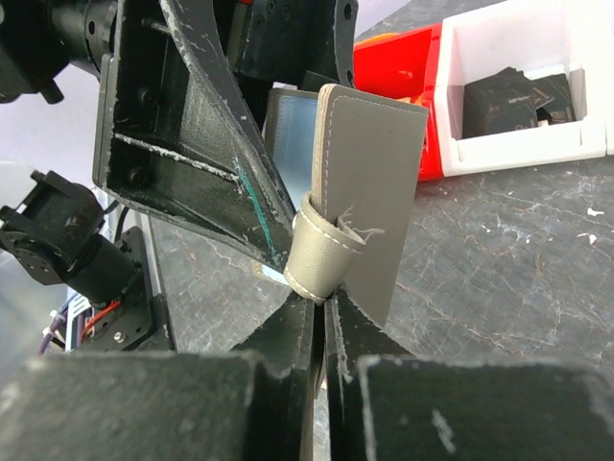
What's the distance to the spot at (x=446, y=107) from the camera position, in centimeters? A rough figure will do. 34
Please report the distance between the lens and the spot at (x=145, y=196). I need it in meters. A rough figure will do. 0.16
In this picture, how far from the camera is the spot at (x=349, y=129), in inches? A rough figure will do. 4
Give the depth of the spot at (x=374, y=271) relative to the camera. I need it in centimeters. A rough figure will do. 13
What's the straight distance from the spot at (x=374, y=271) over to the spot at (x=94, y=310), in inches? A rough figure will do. 18
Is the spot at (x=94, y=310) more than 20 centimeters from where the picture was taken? Yes
